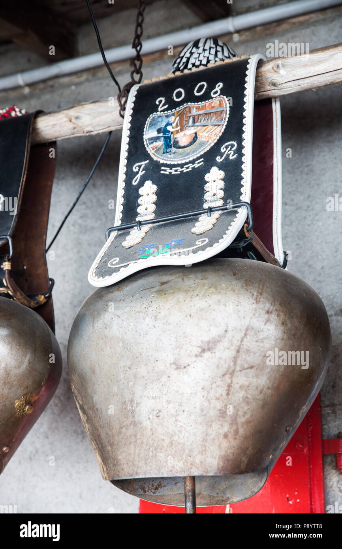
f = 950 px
farther from camera: point column 281, row 316 than point column 186, row 75?
(A) Yes
(B) No
B
How far is the decorated leather collar at column 184, row 172 from me, looking through this camera?
(A) 0.9 ft
(B) 0.4 ft
(C) 1.9 ft
(D) 4.0 ft
D
What's the distance between point column 263, row 128 and the decorated leather collar at column 184, row 172?
(A) 0.8 ft
(B) 0.4 ft
B
Who is nearer to the camera, point column 263, row 128 or point column 53, row 93?
(A) point column 53, row 93
(B) point column 263, row 128
B
